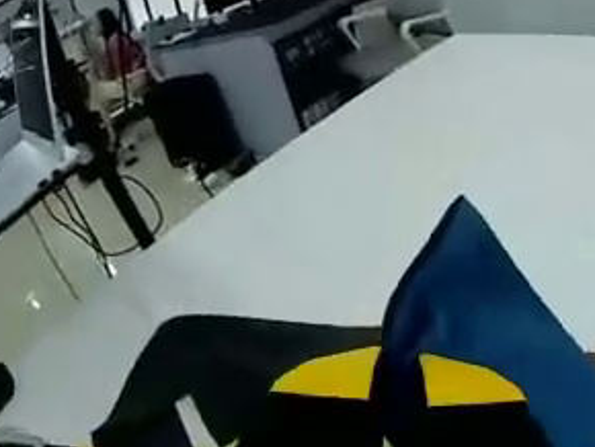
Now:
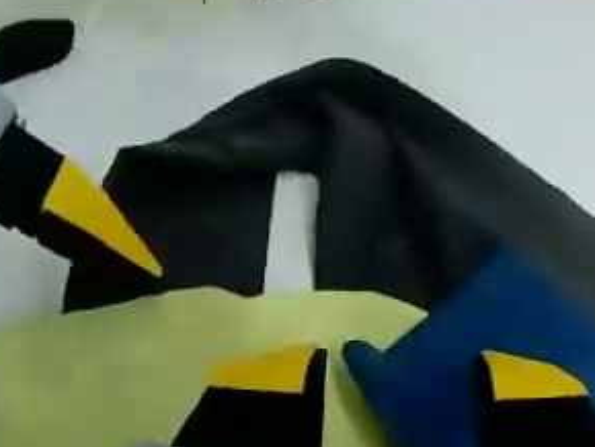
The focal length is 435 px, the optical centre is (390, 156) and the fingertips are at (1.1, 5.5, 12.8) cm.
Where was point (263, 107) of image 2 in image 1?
[147, 370]
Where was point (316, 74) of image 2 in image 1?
[163, 337]
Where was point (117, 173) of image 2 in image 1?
[98, 444]
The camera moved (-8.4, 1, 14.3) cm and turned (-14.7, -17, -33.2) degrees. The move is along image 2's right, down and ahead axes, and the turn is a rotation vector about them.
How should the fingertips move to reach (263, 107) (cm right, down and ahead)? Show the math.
Match in image 1: (147, 370)
Lens distortion: too large to triangulate
Depth by eye ≈ 21.7 cm
Right of the camera ≈ -6.6 cm
Down from the camera ≈ -2.5 cm
Offset = (right, down, depth) - fingertips = (-6.6, -2.5, 21.7) - (1.1, 5.5, 12.8) = (-7.7, -8.0, 8.9) cm
Between the fingers? no
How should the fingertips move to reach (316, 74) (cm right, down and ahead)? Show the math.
Match in image 1: (163, 337)
Lens distortion: too large to triangulate
Depth by eye ≈ 22.5 cm
Right of the camera = (x - centre x) · depth / focal length = (316 - 390) · 22.5 / 435 = -3.8 cm
Down from the camera = (y - centre y) · depth / focal length = (74 - 156) · 22.5 / 435 = -4.2 cm
Offset = (right, down, depth) - fingertips = (-3.8, -4.2, 22.5) - (1.1, 5.5, 12.8) = (-4.9, -9.7, 9.7) cm
Between the fingers? no
